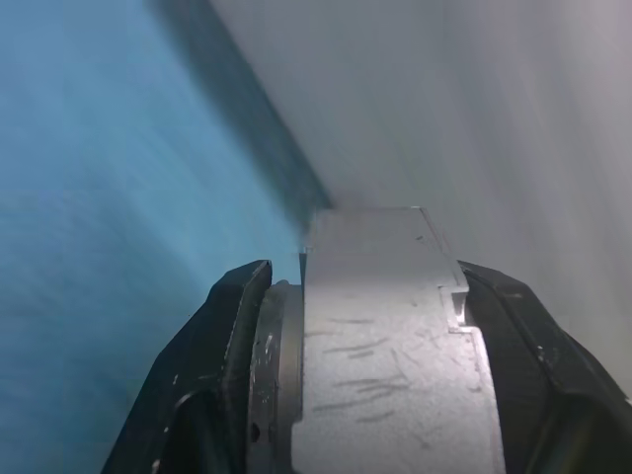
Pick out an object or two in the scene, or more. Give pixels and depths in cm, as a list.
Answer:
- housing [385, 346]: 6.3 cm

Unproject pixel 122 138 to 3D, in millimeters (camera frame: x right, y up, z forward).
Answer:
(-99, 53, 195)

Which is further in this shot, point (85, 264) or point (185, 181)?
point (185, 181)

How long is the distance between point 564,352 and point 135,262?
15.8 centimetres

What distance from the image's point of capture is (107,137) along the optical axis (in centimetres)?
18.4

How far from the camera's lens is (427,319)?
6.6cm

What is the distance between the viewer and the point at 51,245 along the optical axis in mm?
133

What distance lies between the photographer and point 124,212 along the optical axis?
0.173 metres

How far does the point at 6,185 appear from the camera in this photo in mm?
128

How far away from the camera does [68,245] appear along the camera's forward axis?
0.140 meters

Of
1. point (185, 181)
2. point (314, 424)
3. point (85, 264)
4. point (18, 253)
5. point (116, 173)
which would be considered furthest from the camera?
point (185, 181)

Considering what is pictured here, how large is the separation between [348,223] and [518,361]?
0.048 meters

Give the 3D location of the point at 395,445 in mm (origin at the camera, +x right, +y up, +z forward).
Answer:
(11, -30, 56)

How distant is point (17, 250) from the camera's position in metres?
0.122

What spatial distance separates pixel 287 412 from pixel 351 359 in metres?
0.014

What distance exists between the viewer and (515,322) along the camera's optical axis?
0.217ft

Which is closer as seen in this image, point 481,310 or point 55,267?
point 481,310

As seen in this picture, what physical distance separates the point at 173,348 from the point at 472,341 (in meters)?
0.050
